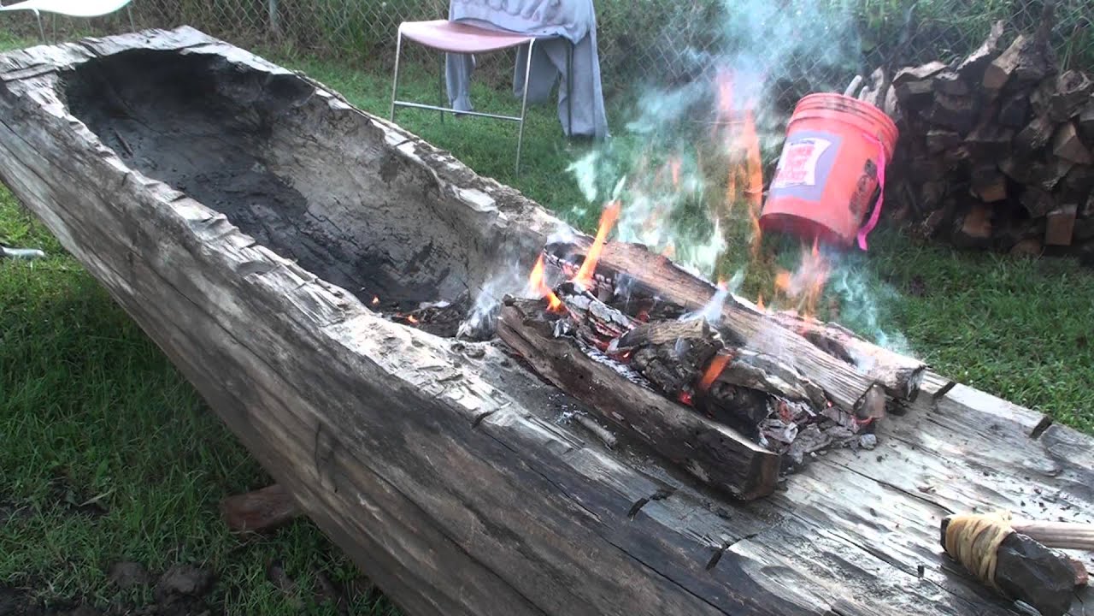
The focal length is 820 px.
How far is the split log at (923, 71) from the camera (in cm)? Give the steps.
Opposite edges: (892, 78), (948, 66)
Actual size ≈ 29.6 cm
Size in pixels = √((948 - 892)² + (78 - 66)²) = 57 px
Depth = focal length · actual size / size in pixels = 820 · 29.6 / 57 = 425.8 cm
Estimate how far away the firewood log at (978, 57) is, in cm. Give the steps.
Opposite edges: (1005, 22), (960, 75)
Actual size ≈ 34.5 cm
Size in pixels = √((1005 - 960)² + (75 - 22)²) = 70 px
Depth = focal length · actual size / size in pixels = 820 · 34.5 / 70 = 404.1 cm
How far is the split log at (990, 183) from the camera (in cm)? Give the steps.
Opposite edges: (988, 164), (988, 202)
Actual size ≈ 19.2 cm
Size in pixels = 202 - 164 = 38 px
Depth = focal length · actual size / size in pixels = 820 · 19.2 / 38 = 414.3 cm
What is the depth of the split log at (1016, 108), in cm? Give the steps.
Opposite edges: (1018, 93), (1018, 128)
Actual size ≈ 17.0 cm
Size in pixels = 128 - 93 = 35 px
Depth = focal length · actual size / size in pixels = 820 · 17.0 / 35 = 398.3 cm
